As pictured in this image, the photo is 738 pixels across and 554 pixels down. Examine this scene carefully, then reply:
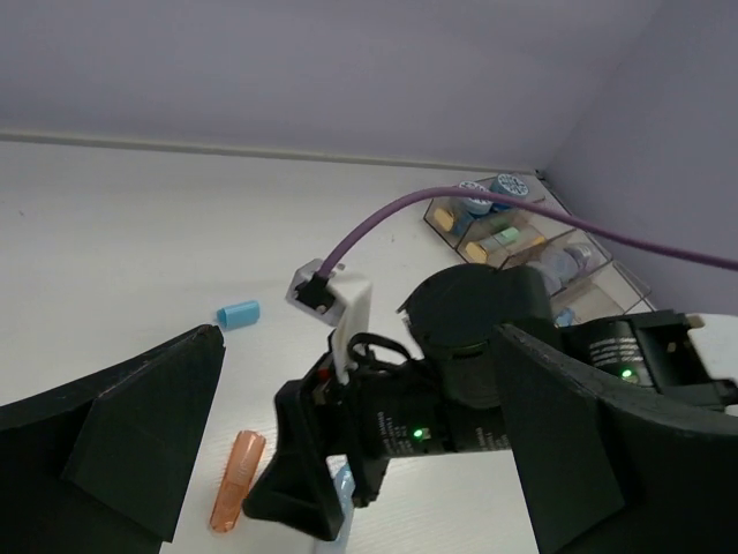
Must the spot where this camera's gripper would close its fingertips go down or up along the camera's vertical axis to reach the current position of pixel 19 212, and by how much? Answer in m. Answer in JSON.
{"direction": "up", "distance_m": 0.095}

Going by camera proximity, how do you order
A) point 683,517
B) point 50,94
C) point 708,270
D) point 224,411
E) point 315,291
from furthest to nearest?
point 708,270, point 50,94, point 224,411, point 315,291, point 683,517

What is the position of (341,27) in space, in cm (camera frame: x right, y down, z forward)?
(-4.3, -36.7, 64.1)

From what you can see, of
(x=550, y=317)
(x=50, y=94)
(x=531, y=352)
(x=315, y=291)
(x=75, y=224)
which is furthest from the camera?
(x=50, y=94)

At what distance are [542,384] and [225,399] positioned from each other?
0.39 meters

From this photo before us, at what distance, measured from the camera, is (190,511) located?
36.2cm

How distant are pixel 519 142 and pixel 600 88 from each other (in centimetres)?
18.6

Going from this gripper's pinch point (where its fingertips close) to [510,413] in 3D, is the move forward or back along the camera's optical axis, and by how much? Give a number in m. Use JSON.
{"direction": "back", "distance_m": 0.019}

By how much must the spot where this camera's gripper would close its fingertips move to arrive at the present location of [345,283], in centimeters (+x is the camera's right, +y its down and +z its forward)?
(-1.1, -1.6, 12.6)

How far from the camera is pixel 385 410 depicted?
0.27 m

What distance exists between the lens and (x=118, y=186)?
1.875 feet

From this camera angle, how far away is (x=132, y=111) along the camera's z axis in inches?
24.78

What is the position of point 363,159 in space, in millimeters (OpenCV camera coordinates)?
(-15, -224, 819)

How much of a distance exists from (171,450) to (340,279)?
6.71 inches

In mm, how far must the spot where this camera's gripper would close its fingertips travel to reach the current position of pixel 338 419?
134

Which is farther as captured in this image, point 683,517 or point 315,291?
point 315,291

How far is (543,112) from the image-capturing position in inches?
35.74

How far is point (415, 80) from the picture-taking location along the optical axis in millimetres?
750

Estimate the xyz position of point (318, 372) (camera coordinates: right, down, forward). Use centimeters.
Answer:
(-3.2, 5.4, 27.4)

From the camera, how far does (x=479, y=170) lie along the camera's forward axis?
37.16 inches

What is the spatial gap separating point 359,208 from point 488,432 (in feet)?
1.67

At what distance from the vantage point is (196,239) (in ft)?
1.82

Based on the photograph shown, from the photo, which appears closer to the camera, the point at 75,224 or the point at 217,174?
the point at 75,224

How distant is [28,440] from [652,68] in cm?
103.8

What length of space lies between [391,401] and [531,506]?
15.7 cm

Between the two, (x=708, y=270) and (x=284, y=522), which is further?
(x=708, y=270)

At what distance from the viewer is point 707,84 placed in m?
0.75
